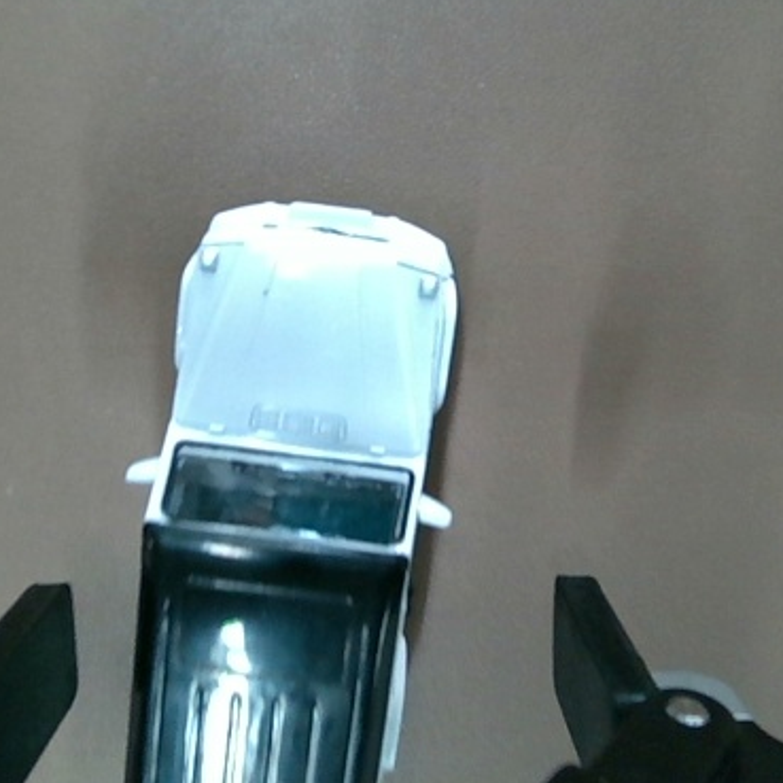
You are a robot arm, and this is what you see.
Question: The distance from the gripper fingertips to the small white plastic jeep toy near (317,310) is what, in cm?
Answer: About 6.0cm.

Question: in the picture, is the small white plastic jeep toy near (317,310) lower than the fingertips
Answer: No.

